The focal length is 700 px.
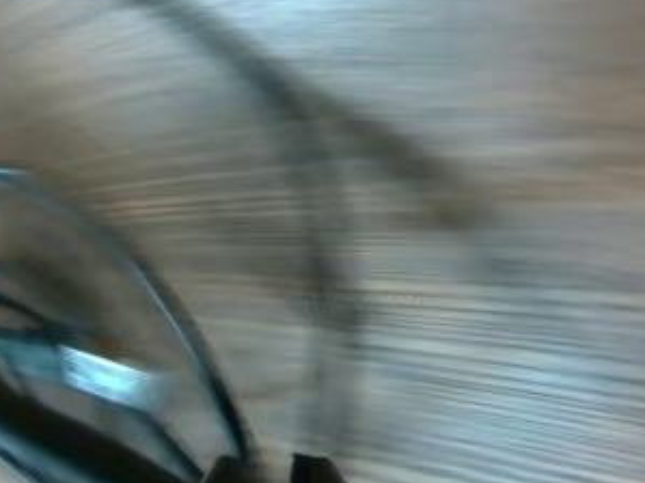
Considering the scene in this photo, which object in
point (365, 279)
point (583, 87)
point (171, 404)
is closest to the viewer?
point (583, 87)

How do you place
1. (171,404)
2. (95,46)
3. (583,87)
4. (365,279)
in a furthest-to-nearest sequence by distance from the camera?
(171,404), (95,46), (365,279), (583,87)

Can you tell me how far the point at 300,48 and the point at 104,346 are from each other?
0.126 meters

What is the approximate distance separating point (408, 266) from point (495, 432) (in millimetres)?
36

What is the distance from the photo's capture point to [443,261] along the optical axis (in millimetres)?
129

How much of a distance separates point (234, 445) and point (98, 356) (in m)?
0.057

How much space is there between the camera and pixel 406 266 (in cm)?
13.4

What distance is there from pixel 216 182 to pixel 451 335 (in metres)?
0.061

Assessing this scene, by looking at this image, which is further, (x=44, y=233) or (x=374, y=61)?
(x=44, y=233)

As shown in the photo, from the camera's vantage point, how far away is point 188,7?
0.462ft

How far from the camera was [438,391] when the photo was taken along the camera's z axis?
5.57 inches

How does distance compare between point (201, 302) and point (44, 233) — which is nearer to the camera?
point (201, 302)

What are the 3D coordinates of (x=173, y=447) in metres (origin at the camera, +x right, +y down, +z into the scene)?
(-0.046, 0.063, 0.212)

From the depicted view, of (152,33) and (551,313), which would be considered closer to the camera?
(551,313)

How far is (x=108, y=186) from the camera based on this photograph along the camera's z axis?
7.13 inches

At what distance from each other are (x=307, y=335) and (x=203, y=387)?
46 mm

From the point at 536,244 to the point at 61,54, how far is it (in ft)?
0.407

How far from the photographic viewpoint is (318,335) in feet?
0.511

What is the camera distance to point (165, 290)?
0.602 ft

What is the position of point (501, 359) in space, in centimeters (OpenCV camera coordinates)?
(3.2, 2.1, 13.0)

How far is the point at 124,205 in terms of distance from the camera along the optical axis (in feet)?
0.593

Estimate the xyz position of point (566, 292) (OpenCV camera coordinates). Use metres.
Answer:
(0.040, 0.008, 0.117)

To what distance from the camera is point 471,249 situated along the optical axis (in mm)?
124
